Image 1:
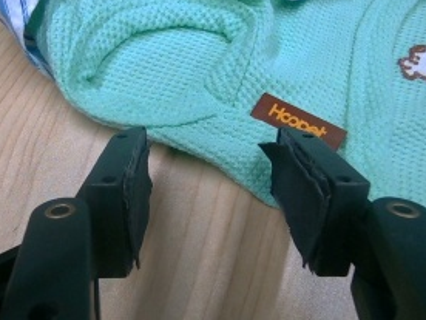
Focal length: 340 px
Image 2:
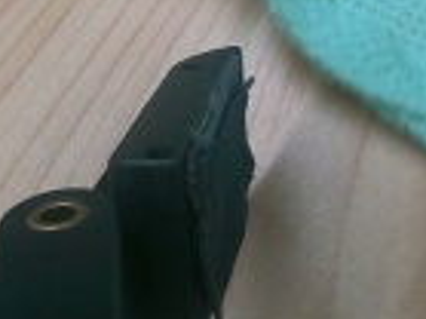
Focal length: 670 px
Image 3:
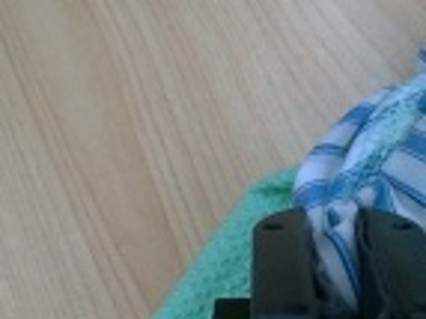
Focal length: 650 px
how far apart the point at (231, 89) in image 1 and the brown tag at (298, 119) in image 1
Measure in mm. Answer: 26mm
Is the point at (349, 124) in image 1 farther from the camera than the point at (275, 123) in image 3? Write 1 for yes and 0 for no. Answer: 0
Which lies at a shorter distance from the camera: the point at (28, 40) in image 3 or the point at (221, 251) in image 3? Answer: the point at (221, 251) in image 3
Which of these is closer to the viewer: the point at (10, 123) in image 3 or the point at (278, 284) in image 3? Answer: the point at (278, 284) in image 3
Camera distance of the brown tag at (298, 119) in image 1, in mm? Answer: 106mm
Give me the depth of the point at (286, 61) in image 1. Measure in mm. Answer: 130mm
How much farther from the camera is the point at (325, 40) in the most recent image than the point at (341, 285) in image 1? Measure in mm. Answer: 85mm
